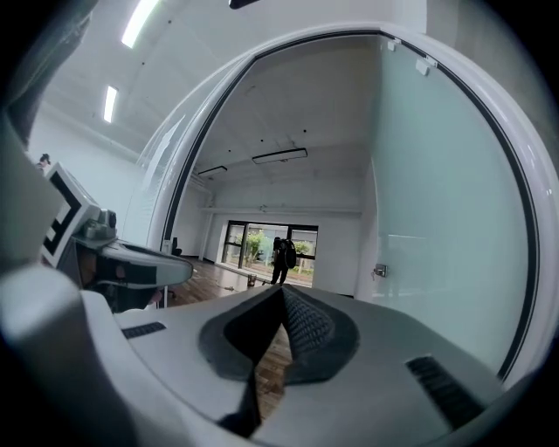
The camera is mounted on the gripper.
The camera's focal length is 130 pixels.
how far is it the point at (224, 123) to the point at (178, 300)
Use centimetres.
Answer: 355.2 centimetres.
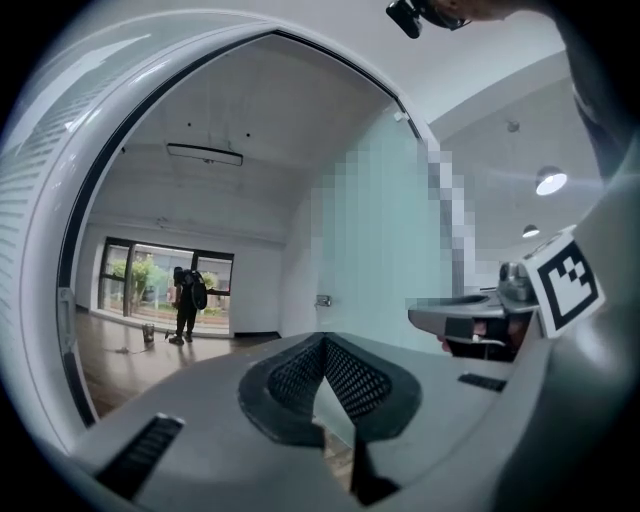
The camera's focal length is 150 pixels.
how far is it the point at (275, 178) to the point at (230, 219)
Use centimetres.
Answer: 132.8 centimetres.
